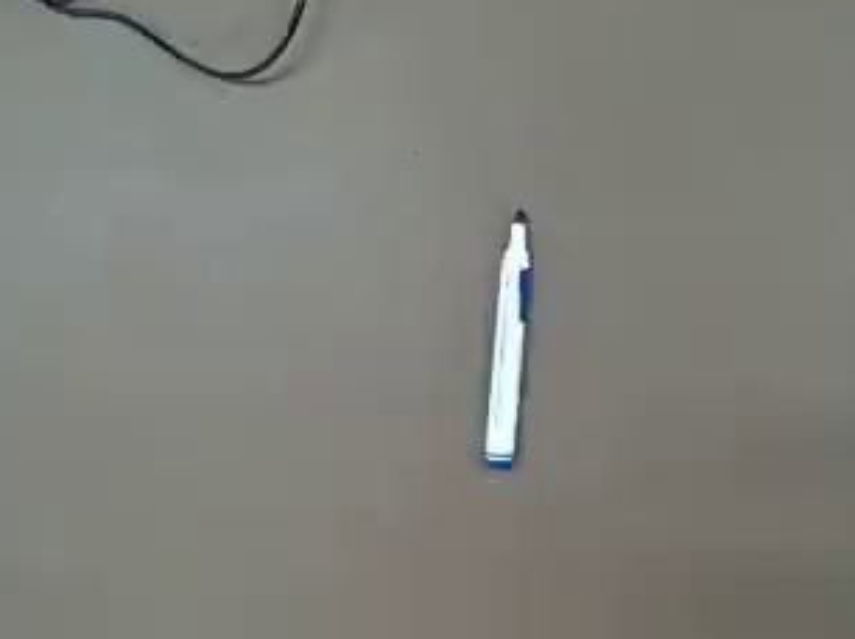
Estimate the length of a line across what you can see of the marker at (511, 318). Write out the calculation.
Actual size: about 13.9 cm
Edges: (500, 468), (520, 209)
Apparent size = sqrt((520 - 500)^2 + (468 - 209)^2) = 260 px
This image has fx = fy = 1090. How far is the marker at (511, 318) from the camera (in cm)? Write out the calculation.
Distance = focal length * actual size / apparent size = 1090 * 13.9 / 260 = 58.3 cm
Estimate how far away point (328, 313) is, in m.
0.587
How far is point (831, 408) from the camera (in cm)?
58.4
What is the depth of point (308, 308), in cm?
58.7
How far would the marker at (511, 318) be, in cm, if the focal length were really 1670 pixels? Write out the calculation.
Distance = focal length * actual size / apparent size = 1670 * 13.9 / 260 = 89.3 cm
